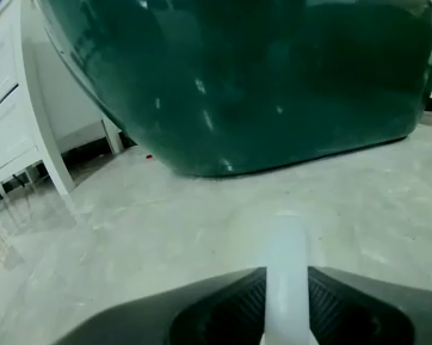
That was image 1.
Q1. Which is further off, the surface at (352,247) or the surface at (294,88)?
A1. the surface at (294,88)

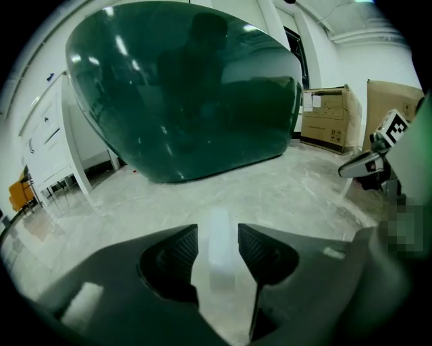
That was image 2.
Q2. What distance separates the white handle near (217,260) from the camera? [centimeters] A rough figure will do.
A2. roughly 13 cm

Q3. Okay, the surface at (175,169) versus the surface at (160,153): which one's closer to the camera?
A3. the surface at (160,153)

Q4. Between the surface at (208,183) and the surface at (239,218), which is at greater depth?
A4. the surface at (208,183)

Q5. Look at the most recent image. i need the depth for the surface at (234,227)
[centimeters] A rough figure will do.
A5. roughly 18 cm

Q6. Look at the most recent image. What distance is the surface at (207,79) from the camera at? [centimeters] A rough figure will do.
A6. roughly 18 cm

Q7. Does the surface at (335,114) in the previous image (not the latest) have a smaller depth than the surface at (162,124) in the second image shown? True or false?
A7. false

